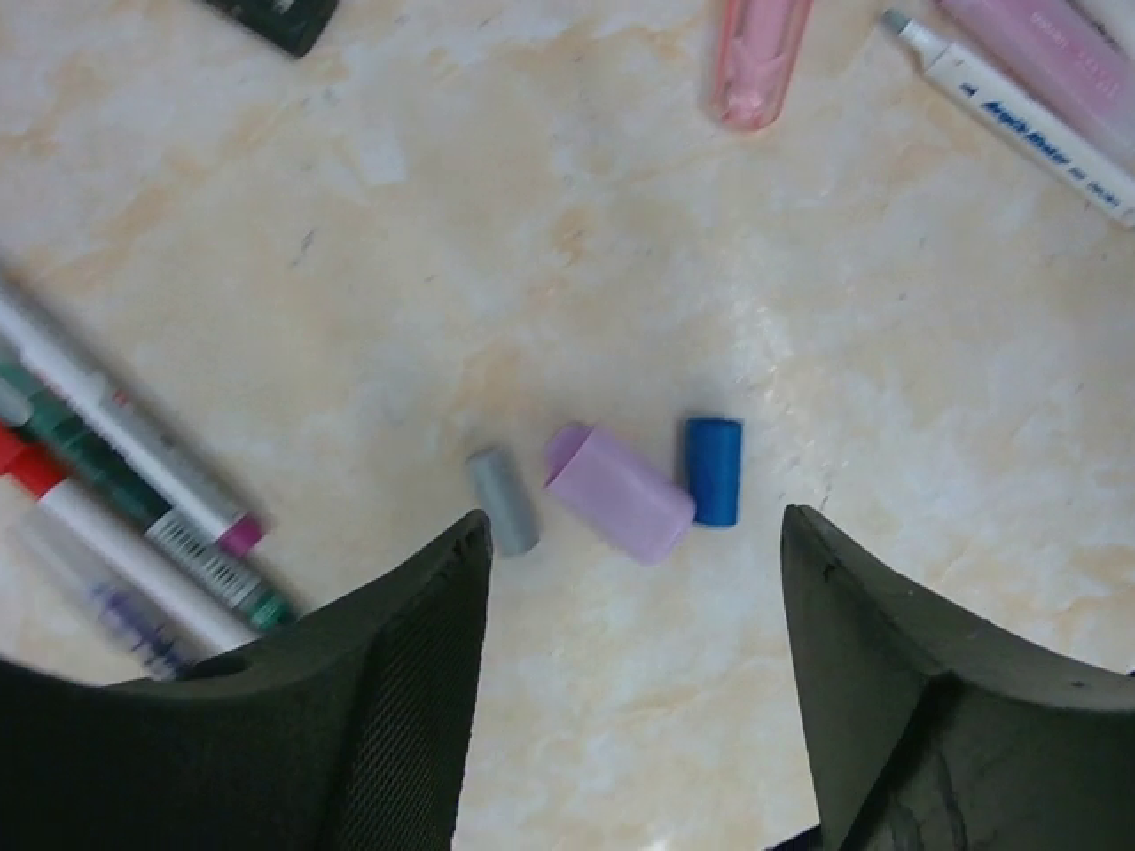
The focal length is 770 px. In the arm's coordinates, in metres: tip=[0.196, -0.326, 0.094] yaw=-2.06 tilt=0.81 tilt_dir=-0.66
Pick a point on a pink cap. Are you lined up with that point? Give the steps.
Pink cap: at (605, 483)
Where the gripper would land if it went straight down: (598, 479)
Offset right in the picture ≈ 0.002 m
Offset up in the picture ≈ -0.001 m
Picture right, in the arm's axes = (cos(yaw), sin(yaw)) = (cos(-2.06), sin(-2.06)) = (-0.470, -0.883)
Picture up, in the arm's axes = (-sin(yaw), cos(yaw)) = (0.883, -0.470)
Move = offset right · picture right + offset up · picture up = 0.002 · (-0.470, -0.883) + (-0.001) · (0.883, -0.470) = (-0.002, -0.001) m
Goal = tip + move = (0.196, -0.326) + (-0.002, -0.001) = (0.194, -0.327) m
Distance to move = √((-0.002)² + (-0.001)²) = 0.002 m
Lined up (within 0.02 m)? 0.002 < 0.02, so yes
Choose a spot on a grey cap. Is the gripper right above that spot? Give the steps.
Grey cap: at (500, 491)
Where the gripper would land if it went straight down: (598, 479)
Offset right in the picture ≈ -0.026 m
Offset up in the picture ≈ -0.005 m
Picture right, in the arm's axes = (cos(yaw), sin(yaw)) = (cos(-2.06), sin(-2.06)) = (-0.470, -0.883)
Picture up, in the arm's axes = (-sin(yaw), cos(yaw)) = (0.883, -0.470)
Move = offset right · picture right + offset up · picture up = -0.026 · (-0.470, -0.883) + (-0.005) · (0.883, -0.470) = (0.008, 0.025) m
Goal = tip + move = (0.196, -0.326) + (0.008, 0.025) = (0.204, -0.301) m
Distance to move = √(0.008² + 0.025²) = 0.026 m
Lined up (within 0.02 m)? 0.026 ≥ 0.02, so no
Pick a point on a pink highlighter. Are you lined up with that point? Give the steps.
Pink highlighter: at (772, 45)
Where the gripper would land if it went straight down: (598, 479)
Offset right in the picture ≈ 0.049 m
Offset up in the picture ≈ 0.121 m
Picture right, in the arm's axes = (cos(yaw), sin(yaw)) = (cos(-2.06), sin(-2.06)) = (-0.470, -0.883)
Picture up, in the arm's axes = (-sin(yaw), cos(yaw)) = (0.883, -0.470)
Move = offset right · picture right + offset up · picture up = 0.049 · (-0.470, -0.883) + 0.121 · (0.883, -0.470) = (0.084, -0.100) m
Goal = tip + move = (0.196, -0.326) + (0.084, -0.100) = (0.280, -0.426) m
Distance to move = √(0.084² + (-0.100)²) = 0.131 m
Lined up (within 0.02 m)? 0.131 ≥ 0.02, so no
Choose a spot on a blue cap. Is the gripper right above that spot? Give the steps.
Blue cap: at (715, 435)
Where the gripper would land if it went straight down: (598, 479)
Offset right in the picture ≈ 0.035 m
Offset up in the picture ≈ 0.012 m
Picture right, in the arm's axes = (cos(yaw), sin(yaw)) = (cos(-2.06), sin(-2.06)) = (-0.470, -0.883)
Picture up, in the arm's axes = (-sin(yaw), cos(yaw)) = (0.883, -0.470)
Move = offset right · picture right + offset up · picture up = 0.035 · (-0.470, -0.883) + 0.012 · (0.883, -0.470) = (-0.006, -0.037) m
Goal = tip + move = (0.196, -0.326) + (-0.006, -0.037) = (0.190, -0.363) m
Distance to move = √((-0.006)² + (-0.037)²) = 0.037 m
Lined up (within 0.02 m)? 0.037 ≥ 0.02, so no
